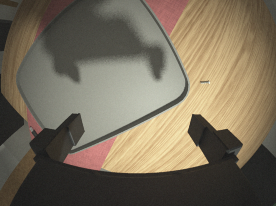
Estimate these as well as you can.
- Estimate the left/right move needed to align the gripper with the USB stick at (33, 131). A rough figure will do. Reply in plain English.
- 27 centimetres left to line up with the USB stick at (33, 131).
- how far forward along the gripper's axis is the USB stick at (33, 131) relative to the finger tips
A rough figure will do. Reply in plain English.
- Around 7 centimetres forward.
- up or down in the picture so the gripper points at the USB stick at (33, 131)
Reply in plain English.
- It's down.
